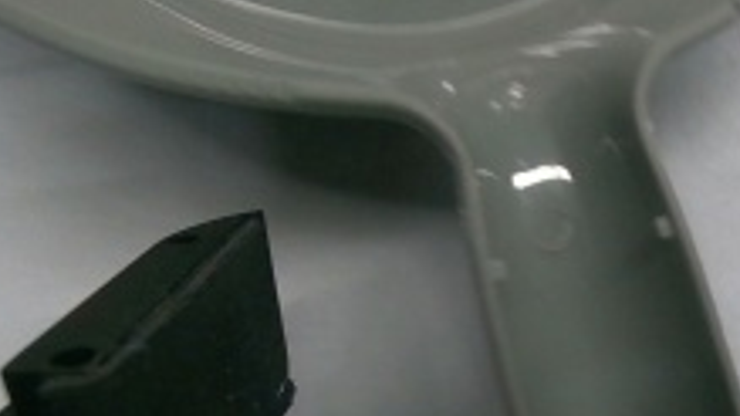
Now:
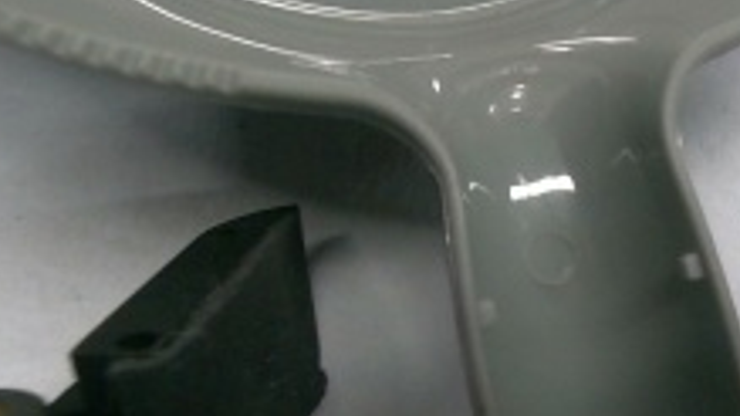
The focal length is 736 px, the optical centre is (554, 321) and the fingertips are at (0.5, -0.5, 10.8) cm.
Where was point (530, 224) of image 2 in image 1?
[531, 201]
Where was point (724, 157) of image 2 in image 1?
[701, 139]
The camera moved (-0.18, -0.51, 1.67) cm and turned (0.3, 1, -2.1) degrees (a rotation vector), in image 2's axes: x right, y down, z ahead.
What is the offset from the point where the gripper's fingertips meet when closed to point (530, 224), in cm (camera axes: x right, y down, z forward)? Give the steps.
Same point in image 1: (531, 201)
Lens distortion: small
With the camera's turn undone = (531, 201) rotated by (-0.3, -1, 2.1) degrees = (523, 204)
Parallax in y = 204 - 224 = -20 px
Pixels from centre = 204 - 321 = -117 px
Depth = (focal length * move down - pixels from centre * move ahead) / parallax = (736 * (-0.51) - (-117) * 1.67) / (-20) = (-375.36 - (-195.39)) / (-20) = -179.97 / (-20) = 9.0 cm
Right of the camera = (x - centre x) * depth / focal length = (530 - 554) * 9.0 / 736 = -0.3 cm
Down from the camera = (y - centre y) * depth / focal length = (224 - 321) * 9.0 / 736 = -1.2 cm
From the fingertips = (right, down, depth) - fingertips = (-0.3, -1.2, 9.0) - (0.5, -0.5, 10.8) = (-0.8, -0.7, -1.8) cm
Is that point where the fingertips would close? maybe
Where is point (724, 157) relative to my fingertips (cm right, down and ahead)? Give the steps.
Same point in image 1: (701, 139)
Lens distortion: small
With the camera's turn undone = (701, 139) rotated by (-0.3, -1, 2.1) degrees = (694, 149)
Parallax in x = 694 - 724 = -30 px
Pixels from centre = 694 - 554 = 140 px
Depth = (focal length * move right - pixels from centre * move ahead) / parallax = (736 * (-0.18) - 140 * 1.67) / (-30) = (-132.48 - 233.8) / (-30) = -366.28 / (-30) = 12.2 cm
Right of the camera = (x - centre x) * depth / focal length = (724 - 554) * 12.2 / 736 = 2.8 cm
Down from the camera = (y - centre y) * depth / focal length = (157 - 321) * 12.2 / 736 = -2.7 cm
From the fingertips = (right, down, depth) - fingertips = (2.8, -2.7, 12.2) - (0.5, -0.5, 10.8) = (2.3, -2.2, 1.4) cm
Is that point where the fingertips would close? no
